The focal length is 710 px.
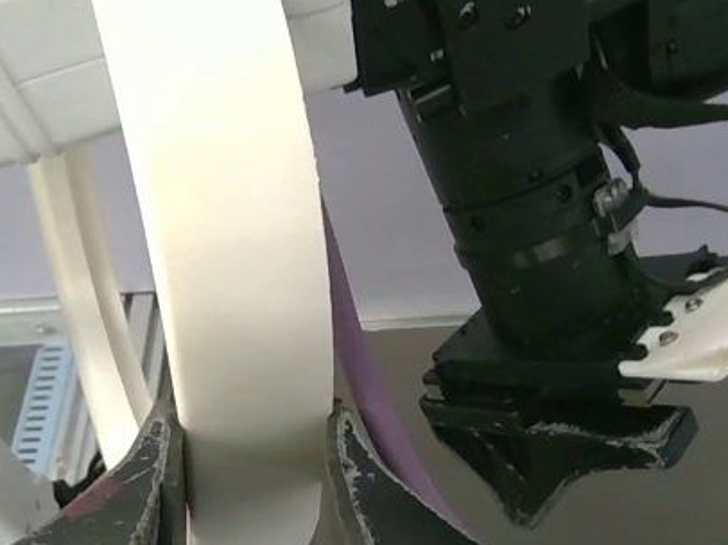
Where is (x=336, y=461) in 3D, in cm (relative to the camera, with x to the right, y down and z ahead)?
(-0.4, 3.0, 11.1)

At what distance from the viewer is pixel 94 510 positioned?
0.08 meters

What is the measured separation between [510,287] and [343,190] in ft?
1.17

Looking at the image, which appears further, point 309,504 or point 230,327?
point 309,504

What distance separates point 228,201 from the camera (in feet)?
0.37

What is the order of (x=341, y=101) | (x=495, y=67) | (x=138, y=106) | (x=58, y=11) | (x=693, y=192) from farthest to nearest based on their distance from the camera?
(x=693, y=192) → (x=341, y=101) → (x=495, y=67) → (x=58, y=11) → (x=138, y=106)

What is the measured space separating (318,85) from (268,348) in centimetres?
9.0

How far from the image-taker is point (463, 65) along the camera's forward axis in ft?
0.64

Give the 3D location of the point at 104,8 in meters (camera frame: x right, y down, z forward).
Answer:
(-0.039, -0.040, 0.104)

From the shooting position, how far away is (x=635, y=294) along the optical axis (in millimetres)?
252

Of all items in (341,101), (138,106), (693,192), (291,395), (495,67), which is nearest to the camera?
(138,106)

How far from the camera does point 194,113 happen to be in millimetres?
109

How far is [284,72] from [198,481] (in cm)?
7.4

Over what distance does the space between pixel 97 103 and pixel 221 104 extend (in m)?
0.08

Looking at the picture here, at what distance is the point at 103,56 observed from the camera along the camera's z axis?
0.17m

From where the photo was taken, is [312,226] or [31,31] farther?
[31,31]

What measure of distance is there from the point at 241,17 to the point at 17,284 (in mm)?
647

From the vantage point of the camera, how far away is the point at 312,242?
4.64 inches

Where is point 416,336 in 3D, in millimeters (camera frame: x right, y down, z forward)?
(47, 59, 653)

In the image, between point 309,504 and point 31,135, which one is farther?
point 31,135

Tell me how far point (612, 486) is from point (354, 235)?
0.29m

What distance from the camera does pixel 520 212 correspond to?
0.24 meters

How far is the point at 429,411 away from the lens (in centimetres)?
28.5
